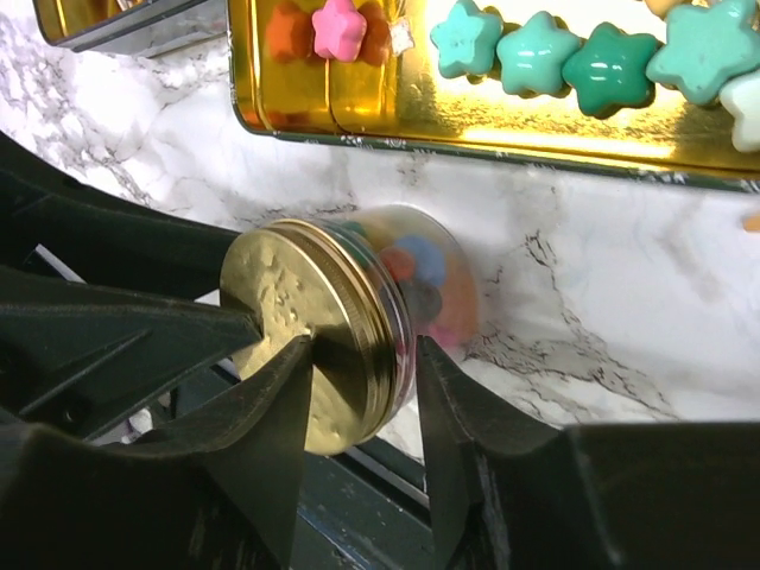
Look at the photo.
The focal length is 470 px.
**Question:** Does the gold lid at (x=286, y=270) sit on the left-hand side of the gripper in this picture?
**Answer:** yes

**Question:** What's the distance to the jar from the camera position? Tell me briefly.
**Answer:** Looks like 143 mm.

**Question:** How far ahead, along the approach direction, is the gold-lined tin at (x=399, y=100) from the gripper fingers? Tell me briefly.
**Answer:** It's 94 mm.

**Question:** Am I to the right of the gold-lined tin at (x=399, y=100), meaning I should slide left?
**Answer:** no

